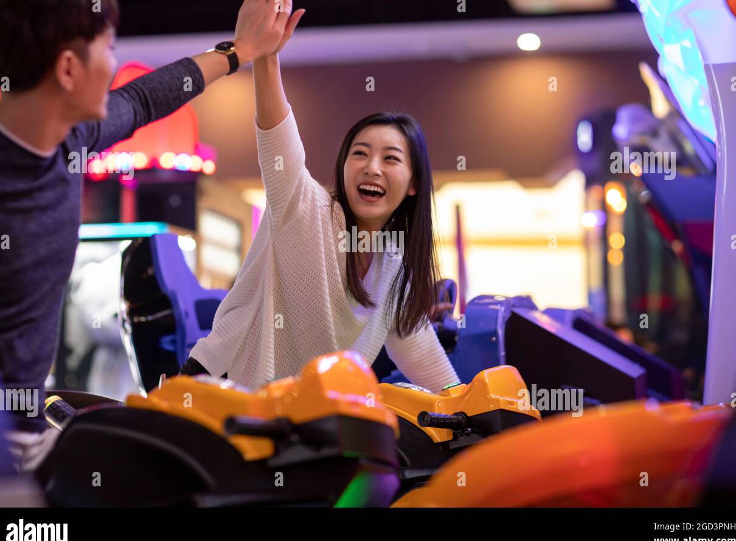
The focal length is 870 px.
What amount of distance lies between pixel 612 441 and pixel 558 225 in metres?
5.17

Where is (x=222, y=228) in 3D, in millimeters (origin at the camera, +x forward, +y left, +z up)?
(5054, 839, 244)

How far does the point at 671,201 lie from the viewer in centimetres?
273

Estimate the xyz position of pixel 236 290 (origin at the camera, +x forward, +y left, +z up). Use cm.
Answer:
(143, 21, -3)

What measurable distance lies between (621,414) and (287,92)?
16.8 ft

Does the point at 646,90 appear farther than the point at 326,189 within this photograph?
Yes

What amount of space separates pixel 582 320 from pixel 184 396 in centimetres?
213

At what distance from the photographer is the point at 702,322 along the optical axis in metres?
4.57

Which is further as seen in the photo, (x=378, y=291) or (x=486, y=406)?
(x=378, y=291)

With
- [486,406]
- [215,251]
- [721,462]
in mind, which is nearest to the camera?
[721,462]

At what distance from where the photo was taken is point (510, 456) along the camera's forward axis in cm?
74

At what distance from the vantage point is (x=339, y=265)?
4.68 feet

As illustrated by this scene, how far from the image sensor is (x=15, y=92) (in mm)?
907

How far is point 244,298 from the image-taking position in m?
1.43

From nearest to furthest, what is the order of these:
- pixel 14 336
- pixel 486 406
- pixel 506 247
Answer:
pixel 14 336
pixel 486 406
pixel 506 247

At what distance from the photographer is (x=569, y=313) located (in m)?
2.60

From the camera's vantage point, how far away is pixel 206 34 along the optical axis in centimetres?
523

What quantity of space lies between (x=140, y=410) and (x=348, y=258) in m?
0.65

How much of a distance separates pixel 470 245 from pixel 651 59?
5.82 feet

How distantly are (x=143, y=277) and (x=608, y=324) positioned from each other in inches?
110

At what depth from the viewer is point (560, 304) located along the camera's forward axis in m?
5.84

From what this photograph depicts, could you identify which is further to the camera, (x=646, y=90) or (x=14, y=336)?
(x=646, y=90)

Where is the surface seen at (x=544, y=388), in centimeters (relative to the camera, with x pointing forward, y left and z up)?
(209, -42, -28)
